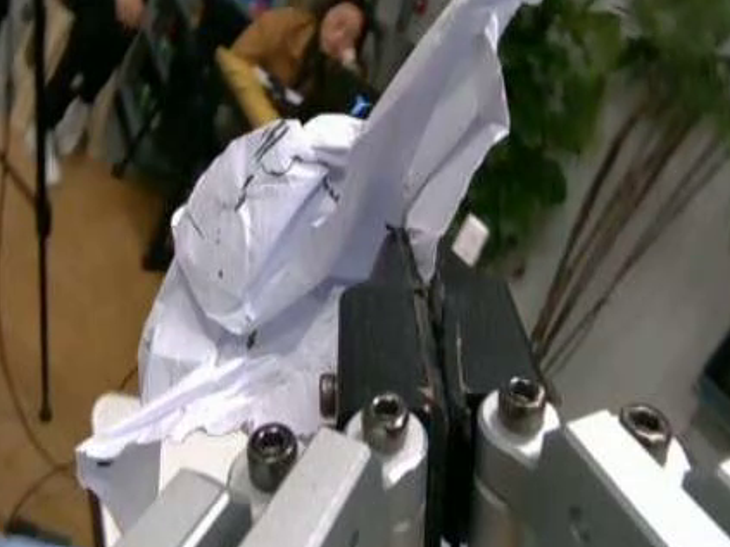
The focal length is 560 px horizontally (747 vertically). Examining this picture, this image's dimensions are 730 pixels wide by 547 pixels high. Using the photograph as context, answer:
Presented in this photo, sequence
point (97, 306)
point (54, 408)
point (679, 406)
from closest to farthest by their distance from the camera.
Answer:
1. point (54, 408)
2. point (97, 306)
3. point (679, 406)

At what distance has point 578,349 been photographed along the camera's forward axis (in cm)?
272.3

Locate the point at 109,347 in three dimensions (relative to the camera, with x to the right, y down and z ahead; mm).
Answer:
(-838, 182, 1820)

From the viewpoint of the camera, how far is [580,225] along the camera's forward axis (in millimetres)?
2515

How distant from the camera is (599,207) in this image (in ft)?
8.219

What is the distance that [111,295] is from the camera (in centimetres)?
199.8

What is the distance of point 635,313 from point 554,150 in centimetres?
67.2

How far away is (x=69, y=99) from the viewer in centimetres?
240.7

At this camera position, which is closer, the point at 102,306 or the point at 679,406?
the point at 102,306

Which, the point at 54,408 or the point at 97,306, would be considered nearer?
the point at 54,408

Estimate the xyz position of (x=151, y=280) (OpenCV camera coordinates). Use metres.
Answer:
(-0.856, 0.020, 2.221)

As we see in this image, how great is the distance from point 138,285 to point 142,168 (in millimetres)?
761

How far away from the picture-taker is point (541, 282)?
2986mm

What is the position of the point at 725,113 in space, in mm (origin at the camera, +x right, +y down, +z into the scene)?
(1372, -459, 2139)

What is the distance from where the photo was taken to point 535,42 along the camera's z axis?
105.59 inches

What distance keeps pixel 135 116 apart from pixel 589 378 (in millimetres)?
2458

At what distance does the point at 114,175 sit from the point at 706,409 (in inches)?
105.61

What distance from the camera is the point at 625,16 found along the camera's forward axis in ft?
8.003

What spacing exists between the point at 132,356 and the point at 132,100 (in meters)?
1.490

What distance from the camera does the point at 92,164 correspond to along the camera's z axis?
8.276ft

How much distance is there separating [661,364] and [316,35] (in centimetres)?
181.8

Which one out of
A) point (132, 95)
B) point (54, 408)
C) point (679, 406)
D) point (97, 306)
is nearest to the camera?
point (54, 408)
